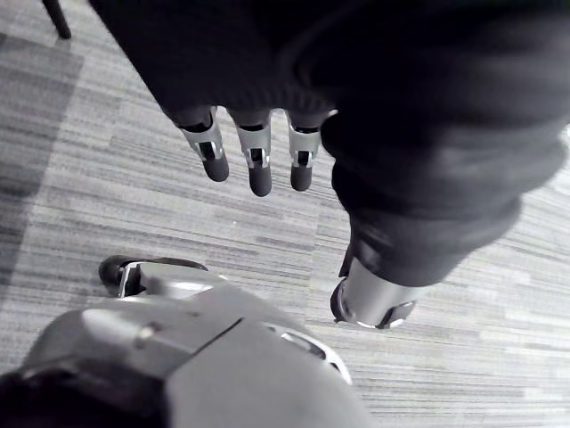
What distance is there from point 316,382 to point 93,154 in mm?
572

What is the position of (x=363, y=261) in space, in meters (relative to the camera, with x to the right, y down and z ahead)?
(0.027, 0.014, 0.100)

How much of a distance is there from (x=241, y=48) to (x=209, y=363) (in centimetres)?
8.8

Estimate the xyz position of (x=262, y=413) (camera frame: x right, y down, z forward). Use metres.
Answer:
(-0.008, 0.054, 0.077)

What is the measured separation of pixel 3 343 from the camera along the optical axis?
436mm

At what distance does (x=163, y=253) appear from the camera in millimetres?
510

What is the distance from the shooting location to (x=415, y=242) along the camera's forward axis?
7.4 centimetres

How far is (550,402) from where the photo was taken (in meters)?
0.820

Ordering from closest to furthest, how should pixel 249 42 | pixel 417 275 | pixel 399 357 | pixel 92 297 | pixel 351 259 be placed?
pixel 249 42, pixel 417 275, pixel 351 259, pixel 92 297, pixel 399 357

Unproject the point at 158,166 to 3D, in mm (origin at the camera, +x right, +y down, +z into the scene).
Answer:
(-256, -111, 523)

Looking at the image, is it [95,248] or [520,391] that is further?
[520,391]

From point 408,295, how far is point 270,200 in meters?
0.488

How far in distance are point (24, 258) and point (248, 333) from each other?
553 millimetres

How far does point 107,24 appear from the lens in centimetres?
6.4

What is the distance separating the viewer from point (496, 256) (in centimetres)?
78.8

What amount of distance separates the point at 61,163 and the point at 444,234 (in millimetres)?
616

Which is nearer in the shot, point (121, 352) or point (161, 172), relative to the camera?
point (121, 352)

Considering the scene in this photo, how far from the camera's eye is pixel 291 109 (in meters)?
0.088

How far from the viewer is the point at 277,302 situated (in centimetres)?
56.6

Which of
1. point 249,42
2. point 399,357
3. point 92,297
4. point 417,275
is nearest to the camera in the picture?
point 249,42

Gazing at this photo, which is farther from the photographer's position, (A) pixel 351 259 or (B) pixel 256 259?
(B) pixel 256 259

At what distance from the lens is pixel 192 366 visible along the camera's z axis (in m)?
0.068

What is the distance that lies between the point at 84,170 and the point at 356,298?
1.831ft
